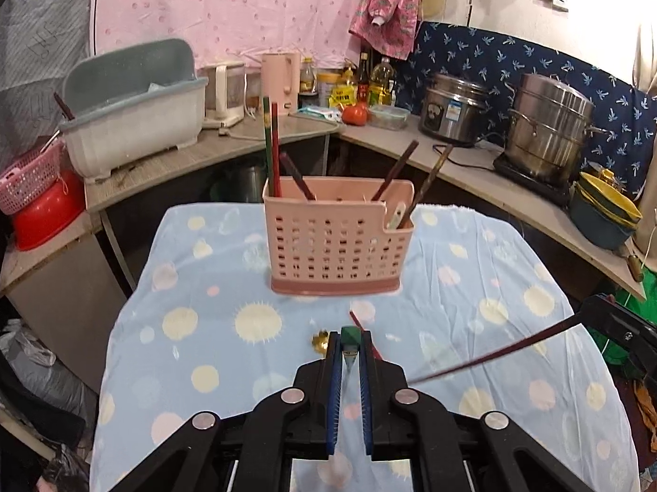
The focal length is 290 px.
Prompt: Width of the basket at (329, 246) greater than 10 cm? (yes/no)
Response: Yes

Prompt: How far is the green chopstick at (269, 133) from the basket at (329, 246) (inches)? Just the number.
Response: 6.2

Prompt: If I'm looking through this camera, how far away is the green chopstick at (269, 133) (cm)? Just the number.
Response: 31.4

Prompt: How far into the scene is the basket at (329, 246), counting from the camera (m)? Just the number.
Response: 0.353

